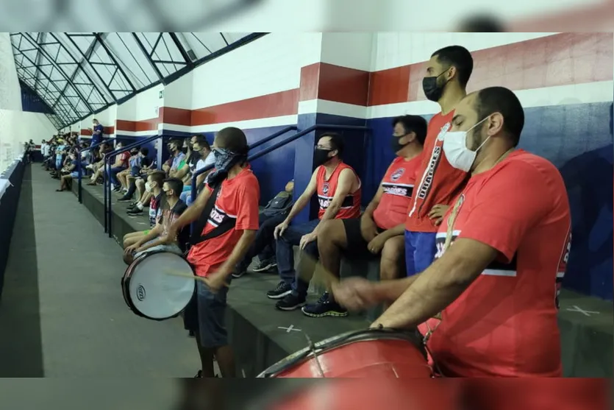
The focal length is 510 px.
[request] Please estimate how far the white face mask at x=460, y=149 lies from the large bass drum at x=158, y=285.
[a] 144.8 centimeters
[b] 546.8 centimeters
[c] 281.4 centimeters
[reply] a
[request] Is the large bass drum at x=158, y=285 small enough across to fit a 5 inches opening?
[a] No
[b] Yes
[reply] a
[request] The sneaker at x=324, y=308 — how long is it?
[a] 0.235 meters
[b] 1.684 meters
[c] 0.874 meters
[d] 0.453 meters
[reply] a
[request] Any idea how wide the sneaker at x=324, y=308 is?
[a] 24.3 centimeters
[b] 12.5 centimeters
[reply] b
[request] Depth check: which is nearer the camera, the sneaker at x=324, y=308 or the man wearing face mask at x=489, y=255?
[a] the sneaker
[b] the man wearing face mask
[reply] b
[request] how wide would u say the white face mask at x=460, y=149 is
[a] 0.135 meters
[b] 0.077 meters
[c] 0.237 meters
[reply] a
